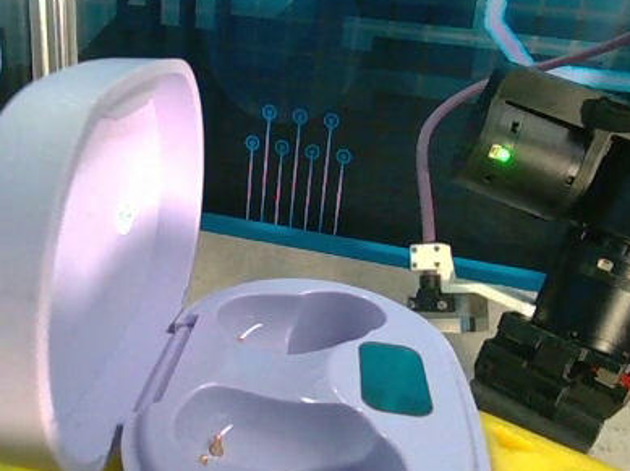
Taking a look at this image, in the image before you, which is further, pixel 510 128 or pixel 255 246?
pixel 255 246

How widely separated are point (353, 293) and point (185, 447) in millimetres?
40

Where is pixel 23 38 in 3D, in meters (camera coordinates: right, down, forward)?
(-0.340, -0.230, 0.716)

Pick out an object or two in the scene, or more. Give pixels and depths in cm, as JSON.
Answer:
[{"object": "lilac charging case", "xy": [315, 457], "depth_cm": 7.0}]

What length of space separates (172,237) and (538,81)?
0.257 meters

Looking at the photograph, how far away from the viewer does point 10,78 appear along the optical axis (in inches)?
27.89

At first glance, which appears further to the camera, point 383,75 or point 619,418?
point 383,75

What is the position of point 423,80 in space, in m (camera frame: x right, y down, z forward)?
(0.115, -0.166, 0.672)

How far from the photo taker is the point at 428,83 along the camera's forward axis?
0.672 metres

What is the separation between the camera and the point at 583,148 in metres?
0.311

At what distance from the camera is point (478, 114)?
0.327m

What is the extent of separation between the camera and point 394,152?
0.707 m

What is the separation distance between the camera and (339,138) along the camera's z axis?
0.717 meters

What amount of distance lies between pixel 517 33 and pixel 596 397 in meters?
0.428

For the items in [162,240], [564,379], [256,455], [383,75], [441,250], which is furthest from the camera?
[383,75]

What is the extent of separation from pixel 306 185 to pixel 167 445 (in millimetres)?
688

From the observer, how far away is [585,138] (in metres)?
0.311

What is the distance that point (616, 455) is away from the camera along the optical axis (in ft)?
1.375
